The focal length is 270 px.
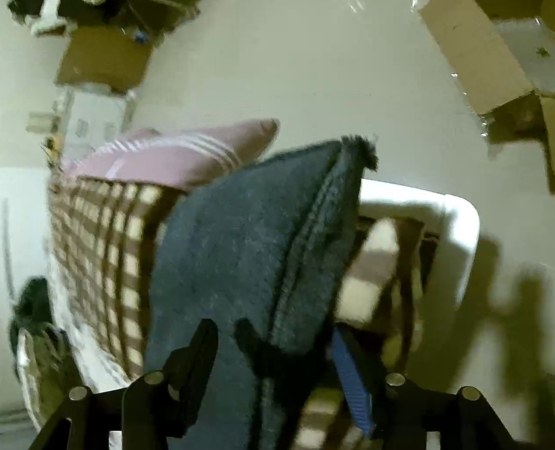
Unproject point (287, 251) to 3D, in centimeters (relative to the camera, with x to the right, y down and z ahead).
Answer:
(0.4, 1.0, 10.3)

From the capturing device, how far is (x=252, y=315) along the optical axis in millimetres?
106

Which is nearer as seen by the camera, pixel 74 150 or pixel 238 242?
pixel 238 242

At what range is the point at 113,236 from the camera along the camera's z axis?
7.80 inches

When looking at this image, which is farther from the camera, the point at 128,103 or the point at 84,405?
the point at 128,103

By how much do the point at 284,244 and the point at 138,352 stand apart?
0.16 metres

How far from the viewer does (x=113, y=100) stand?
1.29m

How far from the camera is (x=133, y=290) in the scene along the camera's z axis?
17.3 centimetres

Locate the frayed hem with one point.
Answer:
(360, 145)

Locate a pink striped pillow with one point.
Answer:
(170, 157)

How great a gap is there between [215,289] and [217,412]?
6.2cm

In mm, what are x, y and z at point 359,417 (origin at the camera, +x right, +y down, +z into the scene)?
(26, 57, 64)

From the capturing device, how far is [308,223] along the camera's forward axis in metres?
0.10

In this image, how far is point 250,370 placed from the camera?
10.2 centimetres

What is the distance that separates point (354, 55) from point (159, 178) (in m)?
0.53

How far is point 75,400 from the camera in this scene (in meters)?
0.05

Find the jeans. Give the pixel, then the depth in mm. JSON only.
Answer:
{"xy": [248, 257], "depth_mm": 112}

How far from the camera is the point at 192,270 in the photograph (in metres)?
0.13

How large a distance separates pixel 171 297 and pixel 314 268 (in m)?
0.09

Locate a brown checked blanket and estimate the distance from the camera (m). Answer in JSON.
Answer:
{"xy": [99, 240], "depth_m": 0.222}

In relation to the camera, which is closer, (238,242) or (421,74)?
(238,242)
